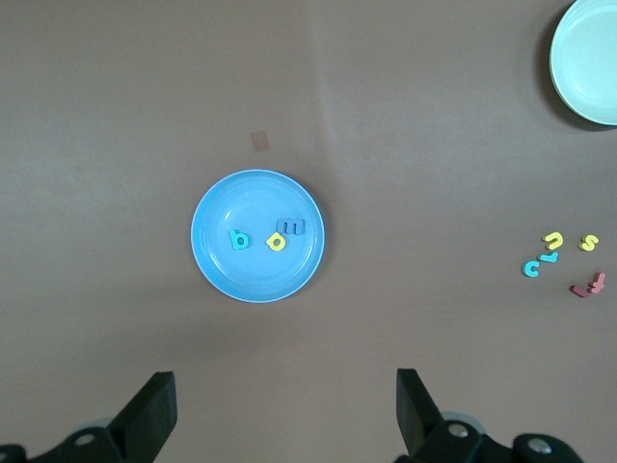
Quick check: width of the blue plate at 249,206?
0.198 m
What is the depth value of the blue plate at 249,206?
0.568 m
